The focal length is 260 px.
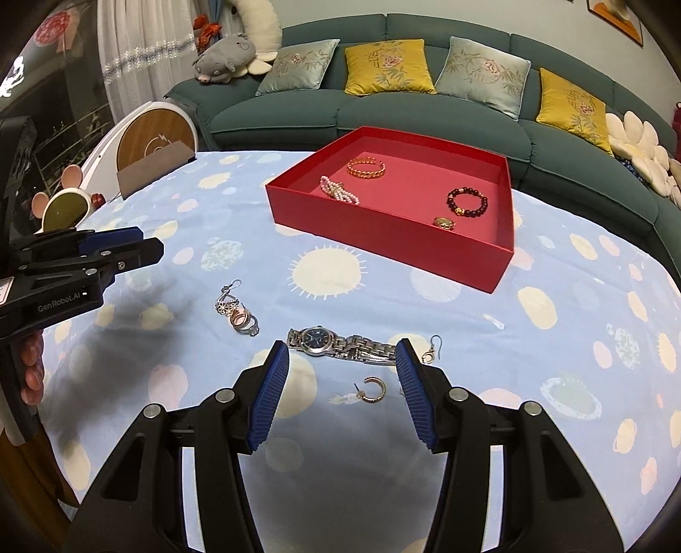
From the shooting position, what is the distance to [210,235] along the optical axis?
0.938 ft

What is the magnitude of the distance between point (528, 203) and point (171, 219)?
52.7cm

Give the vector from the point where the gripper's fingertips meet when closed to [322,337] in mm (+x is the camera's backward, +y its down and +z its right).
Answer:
(-54, 8, -14)

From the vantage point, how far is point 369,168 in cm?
37.3

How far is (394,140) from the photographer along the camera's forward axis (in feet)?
1.240

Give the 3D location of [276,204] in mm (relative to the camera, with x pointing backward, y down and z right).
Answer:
(-262, -75, -68)

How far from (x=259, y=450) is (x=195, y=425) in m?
0.097

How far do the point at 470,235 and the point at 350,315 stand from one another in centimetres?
16.2

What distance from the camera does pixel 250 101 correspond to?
1.059 meters

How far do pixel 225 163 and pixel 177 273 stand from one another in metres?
0.302

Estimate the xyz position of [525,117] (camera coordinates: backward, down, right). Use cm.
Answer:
(-82.0, -73.9, 85.8)

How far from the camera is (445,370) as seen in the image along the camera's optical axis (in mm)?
161

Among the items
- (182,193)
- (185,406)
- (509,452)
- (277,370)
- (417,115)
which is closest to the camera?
(509,452)

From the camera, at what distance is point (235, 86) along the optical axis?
1.091 meters

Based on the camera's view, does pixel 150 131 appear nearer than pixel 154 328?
No

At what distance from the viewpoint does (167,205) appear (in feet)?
1.174

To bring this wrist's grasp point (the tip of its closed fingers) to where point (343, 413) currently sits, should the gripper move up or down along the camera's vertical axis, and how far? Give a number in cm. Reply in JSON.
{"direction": "down", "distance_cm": 5.0}

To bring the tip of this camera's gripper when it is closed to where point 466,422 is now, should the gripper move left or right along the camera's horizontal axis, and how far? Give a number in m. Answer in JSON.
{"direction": "right", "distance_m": 0.035}

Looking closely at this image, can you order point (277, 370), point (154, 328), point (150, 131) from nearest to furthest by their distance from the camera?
point (277, 370)
point (154, 328)
point (150, 131)

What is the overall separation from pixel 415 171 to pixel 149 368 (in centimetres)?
41.0

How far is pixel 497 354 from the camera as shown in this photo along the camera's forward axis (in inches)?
6.44

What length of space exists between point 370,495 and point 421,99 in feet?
3.759

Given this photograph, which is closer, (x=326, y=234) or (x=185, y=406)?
(x=185, y=406)

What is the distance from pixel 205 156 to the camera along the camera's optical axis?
1.671ft

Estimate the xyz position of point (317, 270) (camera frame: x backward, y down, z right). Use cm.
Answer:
(-23.3, -0.5, -2.1)

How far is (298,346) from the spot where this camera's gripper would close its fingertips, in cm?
6.2

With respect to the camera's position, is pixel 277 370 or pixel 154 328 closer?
pixel 277 370
